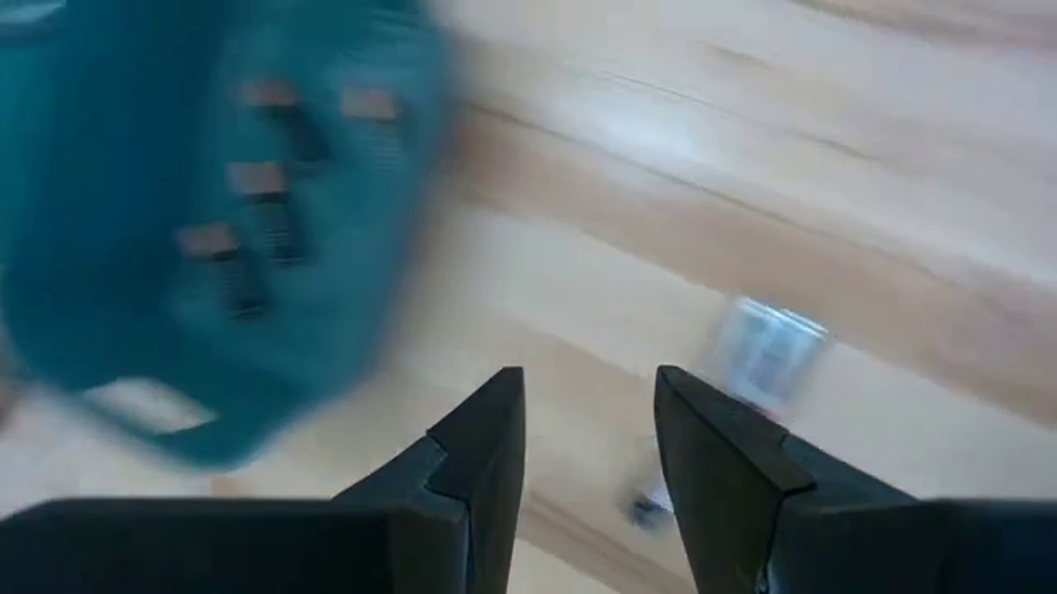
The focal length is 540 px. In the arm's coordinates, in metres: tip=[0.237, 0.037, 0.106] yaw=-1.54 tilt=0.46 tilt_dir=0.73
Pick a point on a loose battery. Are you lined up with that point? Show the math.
Loose battery: at (767, 345)
Where the gripper would land: (648, 345)
Offset right in the image ~ 0.045 m
Offset up in the image ~ 0.002 m
Image right, in the arm's axes = (cos(yaw), sin(yaw)) = (cos(-1.54), sin(-1.54)) = (0.031, -1.000)
Image up, in the arm's axes = (-sin(yaw), cos(yaw)) = (1.000, 0.031)
Move = offset right * image right + offset up * image up = 0.045 * (0.031, -1.000) + 0.002 * (1.000, 0.031) = (0.003, -0.045) m
Target = tip + move = (0.237, 0.037) + (0.003, -0.045) = (0.240, -0.008) m
Distance to move = sqrt(0.003**2 + (-0.045)**2) = 0.045 m
Lined up (within 0.02 m)? 0.045 >= 0.02, so no
